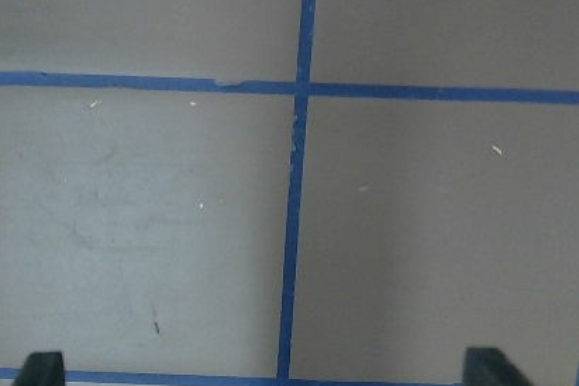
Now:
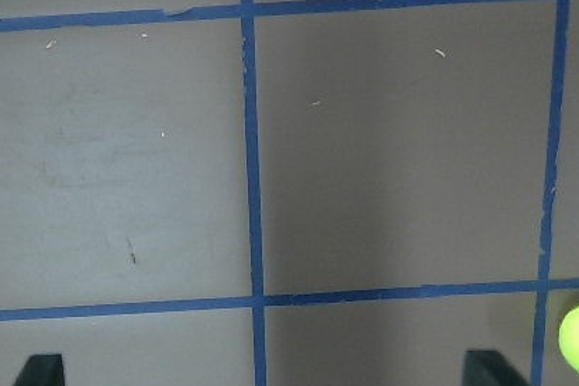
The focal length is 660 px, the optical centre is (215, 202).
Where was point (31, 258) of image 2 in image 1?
[51, 318]
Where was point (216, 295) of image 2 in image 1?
[238, 374]
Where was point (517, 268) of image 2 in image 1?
[555, 375]
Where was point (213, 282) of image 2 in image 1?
[237, 360]
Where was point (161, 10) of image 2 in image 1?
[213, 80]
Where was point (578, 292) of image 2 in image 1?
out of view
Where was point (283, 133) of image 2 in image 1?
[326, 215]
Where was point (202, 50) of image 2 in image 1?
[251, 123]
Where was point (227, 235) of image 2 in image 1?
[257, 314]
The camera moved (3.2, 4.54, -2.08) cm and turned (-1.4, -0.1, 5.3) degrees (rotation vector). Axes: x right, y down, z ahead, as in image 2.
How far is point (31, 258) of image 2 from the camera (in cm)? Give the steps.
In image 1: (51, 318)
Lens distortion: small
Without the rotation = (51, 318) rotated by (1.4, 0.1, -5.3) degrees = (64, 316)
Disparity in y = 316 − 258 = 58 px
Pixels from centre = 316 − 202 = 114 px
Depth = (focal length × move down − pixels from centre × move ahead) / disparity = (660 × 4.54 − 114 × (-2.08)) / 58 = (2996.4 − (-237.12)) / 58 = 3233.52 / 58 = 55.8 cm
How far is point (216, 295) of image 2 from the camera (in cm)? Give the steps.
In image 1: (238, 374)
Lens distortion: small
Without the rotation = (238, 374) rotated by (1.4, 0.1, -5.3) degrees = (254, 354)
Disparity in y = 354 − 295 = 59 px
Pixels from centre = 354 − 202 = 152 px
Depth = (focal length × move down − pixels from centre × move ahead) / disparity = (660 × 4.54 − 152 × (-2.08)) / 59 = (2996.4 − (-316.16)) / 59 = 3312.56 / 59 = 56.1 cm
